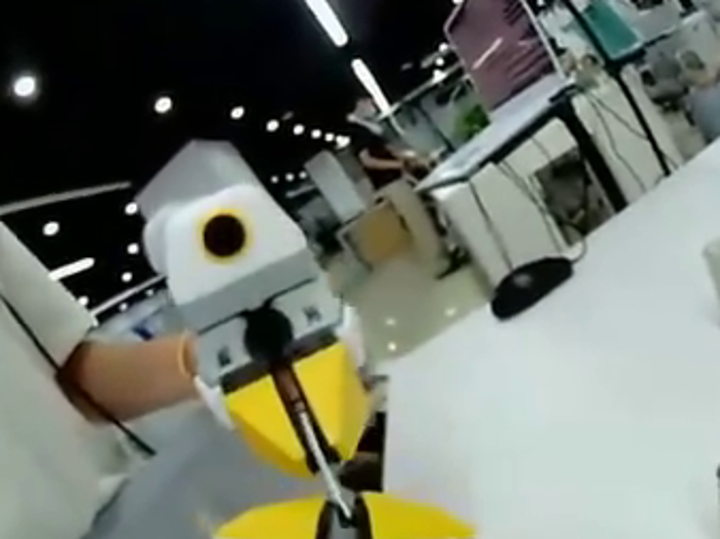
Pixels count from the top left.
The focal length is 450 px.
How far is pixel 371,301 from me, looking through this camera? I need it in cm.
Roughly 456.5cm from the viewpoint.

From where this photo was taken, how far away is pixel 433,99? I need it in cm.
It's roughly 512.1cm from the lens.

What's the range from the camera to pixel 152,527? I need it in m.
0.226m or so.

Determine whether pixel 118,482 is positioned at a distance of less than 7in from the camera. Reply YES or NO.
NO

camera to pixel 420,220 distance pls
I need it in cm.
Estimated at 375.8cm.

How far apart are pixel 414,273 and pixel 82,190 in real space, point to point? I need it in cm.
That's roughly 342.2cm.

